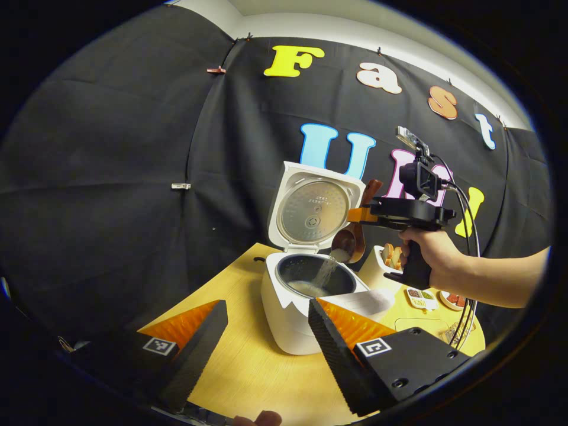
Q1. From the camera's point of view, is the surface at column 297, row 200 more than 71 cm away? Reply YES or NO.
A1. NO

Q2. Estimate, in the real 3D scene, the distance from the surface at column 161, row 149 to the surface at column 297, row 200. I need it in centimeters. No need to be exact.
A2. 61 cm

Q3. Of the two, the surface at column 251, row 351 and the surface at column 384, row 341, which one is farther back?
A3. the surface at column 251, row 351

Q4. Need depth of the surface at column 355, row 153 from the camera. I need it in centimeters. No need to be exact.
A4. 73 cm

Q5. When you look at this photo, can you tell me which of the two, the surface at column 161, row 149 or the surface at column 135, row 172, is positioned farther away from the camera that took it?
A5. the surface at column 161, row 149

Q6. What's the distance between the surface at column 355, row 153 and the surface at column 135, row 172 (centimeters)? No need to be exact.
A6. 89 cm

